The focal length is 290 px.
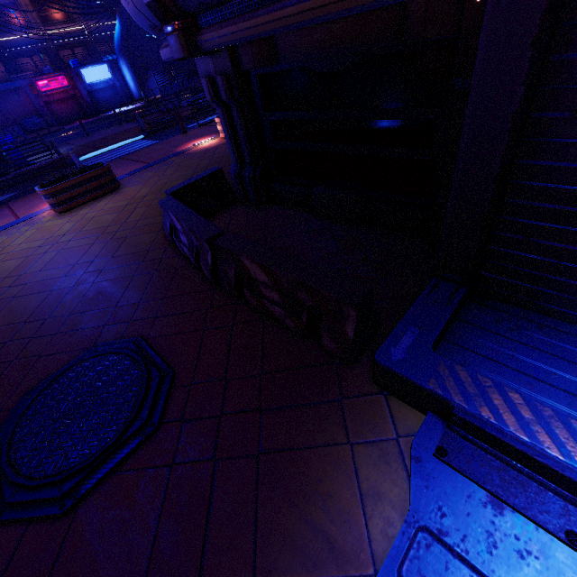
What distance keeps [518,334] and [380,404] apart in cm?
163

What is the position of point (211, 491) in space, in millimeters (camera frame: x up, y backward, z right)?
(-1861, -2641, -706)

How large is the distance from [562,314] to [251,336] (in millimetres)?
3510

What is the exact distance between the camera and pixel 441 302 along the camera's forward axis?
3219mm

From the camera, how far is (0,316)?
5.48 metres

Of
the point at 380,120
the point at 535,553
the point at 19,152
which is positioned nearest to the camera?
the point at 535,553

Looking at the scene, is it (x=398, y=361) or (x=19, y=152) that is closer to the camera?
(x=398, y=361)

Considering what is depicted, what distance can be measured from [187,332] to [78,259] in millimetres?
4384

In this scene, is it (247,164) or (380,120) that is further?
(247,164)

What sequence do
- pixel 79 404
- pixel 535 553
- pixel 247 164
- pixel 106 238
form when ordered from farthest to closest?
1. pixel 106 238
2. pixel 247 164
3. pixel 79 404
4. pixel 535 553

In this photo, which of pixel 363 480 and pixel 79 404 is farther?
pixel 79 404

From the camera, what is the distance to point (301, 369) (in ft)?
11.2

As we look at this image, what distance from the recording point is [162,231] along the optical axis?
6980 mm

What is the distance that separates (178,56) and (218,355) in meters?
5.09

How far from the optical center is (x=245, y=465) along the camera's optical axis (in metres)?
2.75

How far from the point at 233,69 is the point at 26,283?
6.19 meters

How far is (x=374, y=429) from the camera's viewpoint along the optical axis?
278 cm

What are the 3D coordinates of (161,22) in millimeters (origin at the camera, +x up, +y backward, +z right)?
(4361, -4738, -2080)

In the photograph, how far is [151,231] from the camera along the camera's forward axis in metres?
7.09

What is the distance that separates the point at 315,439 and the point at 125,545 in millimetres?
1837

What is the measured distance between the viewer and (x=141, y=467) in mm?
2916

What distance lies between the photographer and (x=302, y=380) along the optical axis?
3305 mm

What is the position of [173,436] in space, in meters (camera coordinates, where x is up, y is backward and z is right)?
(-1.59, -3.09, -1.23)
